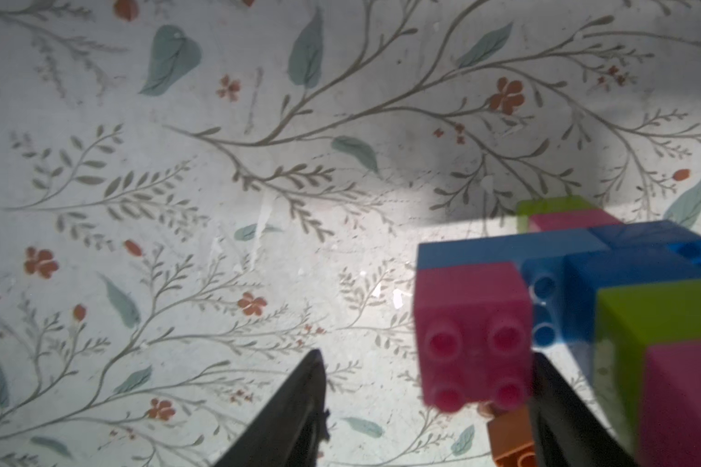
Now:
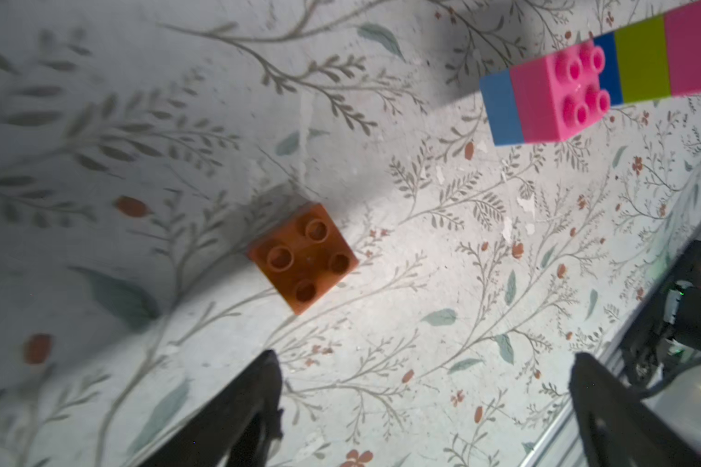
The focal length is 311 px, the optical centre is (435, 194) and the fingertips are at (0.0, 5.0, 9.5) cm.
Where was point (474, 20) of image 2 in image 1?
[495, 142]
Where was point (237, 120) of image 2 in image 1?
[208, 204]
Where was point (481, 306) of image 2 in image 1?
[417, 440]
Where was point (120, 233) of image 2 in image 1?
[125, 262]
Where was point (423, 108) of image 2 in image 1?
[393, 229]
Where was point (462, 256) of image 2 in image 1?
[405, 385]
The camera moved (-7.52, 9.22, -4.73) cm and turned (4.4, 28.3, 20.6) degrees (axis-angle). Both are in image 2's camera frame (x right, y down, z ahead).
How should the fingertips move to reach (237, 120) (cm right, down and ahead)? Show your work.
Same point in image 1: (208, 204)
Lens distortion: small
Corrected for the turn = (208, 204) rotated by (-4.4, -28.3, -20.6) degrees = (-171, 440)
Parallax in x = -171 - 237 = -408 px
Pixels from centre = -171 - 435 = -606 px
Depth = (focal length * move right - pixels from centre * move ahead) / parallax = (311 * (-7.52) - (-606) * (-4.73)) / (-408) = (-2338.72 - 2866.38) / (-408) = -5205.1 / (-408) = 12.8 cm
Right of the camera ≈ -8.2 cm
Down from the camera ≈ -2.9 cm
From the fingertips = (right, down, depth) - fingertips = (-8.2, -2.9, 12.8) - (0.0, 5.0, 9.5) = (-8.2, -7.9, 3.3) cm
Between the fingers? no
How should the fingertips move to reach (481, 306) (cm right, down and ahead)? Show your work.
Same point in image 1: (417, 440)
Lens distortion: small
Corrected for the turn = (417, 440) rotated by (-4.4, -28.3, -20.6) degrees = (357, 524)
Parallax in y = 524 - 306 = 218 px
Pixels from centre = 524 - 194 = 330 px
Depth = (focal length * move down - pixels from centre * move ahead) / parallax = (311 * 9.22 - 330 * (-4.73)) / 218 = (2867.42 - (-1560.9)) / 218 = 4428.32 / 218 = 20.3 cm
Right of the camera ≈ 3.0 cm
Down from the camera ≈ 6.9 cm
From the fingertips = (right, down, depth) - fingertips = (3.0, 6.9, 20.3) - (0.0, 5.0, 9.5) = (3.0, 1.9, 10.8) cm
Between the fingers? no
